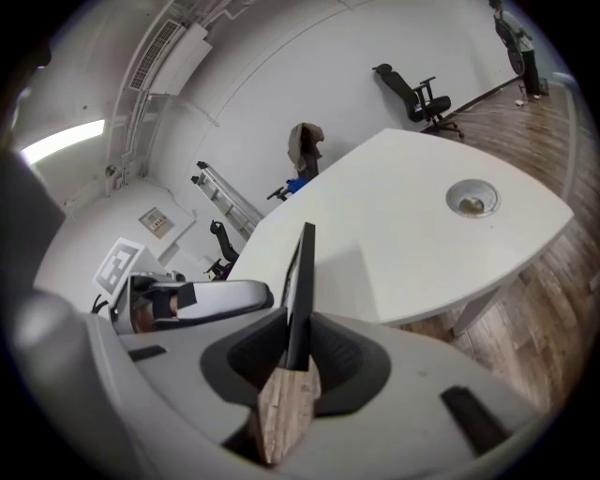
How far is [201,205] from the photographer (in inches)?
96.20

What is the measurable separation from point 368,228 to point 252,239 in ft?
1.916

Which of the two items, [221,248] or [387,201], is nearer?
[387,201]

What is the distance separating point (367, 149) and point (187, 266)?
298.5 centimetres

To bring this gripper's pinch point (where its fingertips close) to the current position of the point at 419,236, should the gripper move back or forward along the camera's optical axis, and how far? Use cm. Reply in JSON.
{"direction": "forward", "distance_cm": 3.0}

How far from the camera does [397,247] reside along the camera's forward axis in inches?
5.99

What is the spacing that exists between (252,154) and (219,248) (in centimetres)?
203.9

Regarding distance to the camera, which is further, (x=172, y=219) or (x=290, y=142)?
(x=172, y=219)

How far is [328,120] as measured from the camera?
1.572 m

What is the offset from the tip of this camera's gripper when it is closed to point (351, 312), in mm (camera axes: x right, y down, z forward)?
(67, 33, 39)

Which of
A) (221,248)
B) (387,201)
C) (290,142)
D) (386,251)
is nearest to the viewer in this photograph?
(386,251)

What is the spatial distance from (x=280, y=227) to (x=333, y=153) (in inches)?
73.69

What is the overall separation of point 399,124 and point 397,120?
6.2 cm

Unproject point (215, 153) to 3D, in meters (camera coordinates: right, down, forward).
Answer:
(-1.343, -1.359, 1.883)

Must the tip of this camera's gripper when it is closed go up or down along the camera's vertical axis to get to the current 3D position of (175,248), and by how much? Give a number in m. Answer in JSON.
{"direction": "down", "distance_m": 0.157}

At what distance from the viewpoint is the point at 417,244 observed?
0.134 m

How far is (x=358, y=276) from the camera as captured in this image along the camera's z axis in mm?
170

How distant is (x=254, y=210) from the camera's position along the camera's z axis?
249.8cm

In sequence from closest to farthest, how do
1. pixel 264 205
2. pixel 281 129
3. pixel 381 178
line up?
pixel 381 178, pixel 281 129, pixel 264 205

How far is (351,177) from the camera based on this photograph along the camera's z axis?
366 millimetres

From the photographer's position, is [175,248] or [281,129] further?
[175,248]

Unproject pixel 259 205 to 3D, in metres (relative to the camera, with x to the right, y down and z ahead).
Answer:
(-0.701, -0.566, 2.434)

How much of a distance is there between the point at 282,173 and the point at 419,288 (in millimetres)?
2262

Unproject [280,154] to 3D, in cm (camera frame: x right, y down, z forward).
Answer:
(-26.2, -123.0, 189.9)

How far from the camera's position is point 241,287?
11.1cm

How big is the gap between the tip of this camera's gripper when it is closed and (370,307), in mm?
91

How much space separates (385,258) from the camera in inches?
6.18
